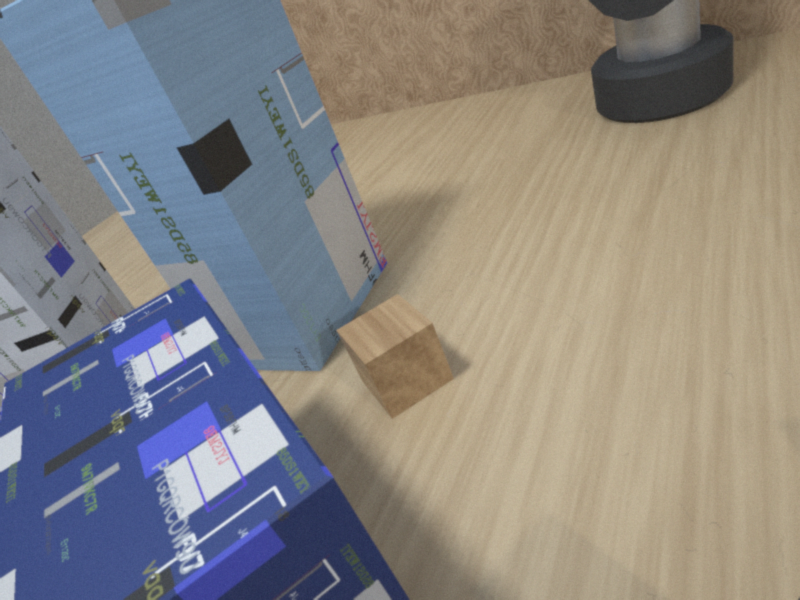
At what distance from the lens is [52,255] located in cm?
27.1

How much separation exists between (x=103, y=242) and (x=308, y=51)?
0.928 feet

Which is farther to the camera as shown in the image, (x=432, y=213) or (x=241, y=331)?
(x=432, y=213)

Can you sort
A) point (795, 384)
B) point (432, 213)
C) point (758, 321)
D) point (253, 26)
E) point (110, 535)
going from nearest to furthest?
point (110, 535) < point (795, 384) < point (758, 321) < point (253, 26) < point (432, 213)

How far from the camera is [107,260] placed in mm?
503

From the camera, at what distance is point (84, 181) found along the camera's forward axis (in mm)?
3395

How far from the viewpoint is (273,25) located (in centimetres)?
24.6

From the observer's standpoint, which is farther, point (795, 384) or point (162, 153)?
point (162, 153)

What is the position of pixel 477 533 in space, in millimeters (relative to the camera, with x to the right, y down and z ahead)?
(24, 72, 173)

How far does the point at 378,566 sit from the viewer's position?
11.8 cm

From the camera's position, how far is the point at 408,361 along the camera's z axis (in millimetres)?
217

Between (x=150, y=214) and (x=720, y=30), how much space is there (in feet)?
1.17

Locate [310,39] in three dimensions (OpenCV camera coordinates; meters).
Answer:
(-0.091, -0.266, 0.573)

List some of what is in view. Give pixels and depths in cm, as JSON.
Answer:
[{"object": "cube", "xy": [396, 354], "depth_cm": 21.3}]

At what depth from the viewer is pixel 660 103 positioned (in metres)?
0.35

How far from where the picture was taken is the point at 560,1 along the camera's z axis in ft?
1.51

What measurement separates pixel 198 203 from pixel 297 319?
0.07 metres

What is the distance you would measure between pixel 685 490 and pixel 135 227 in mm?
231
